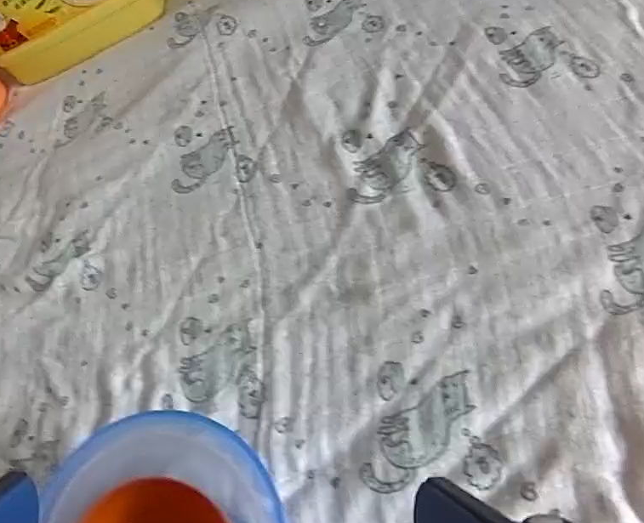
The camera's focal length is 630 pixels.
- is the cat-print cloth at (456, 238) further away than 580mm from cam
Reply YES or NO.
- NO.
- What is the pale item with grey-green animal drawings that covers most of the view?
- It is a wrinkled cloth printed with cats.
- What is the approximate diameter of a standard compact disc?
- About 12 centimetres.
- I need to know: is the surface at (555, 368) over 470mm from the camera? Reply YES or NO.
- NO.
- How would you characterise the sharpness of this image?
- The image is somewhat soft and lacks fine detail.
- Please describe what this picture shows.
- The picture shows a wrinkled white cloth printed with grey-green cats, with a yellow container at the top left, a blue-rimmed round object with orange inside it at the bottom, and dark gripper parts at the lower edge.
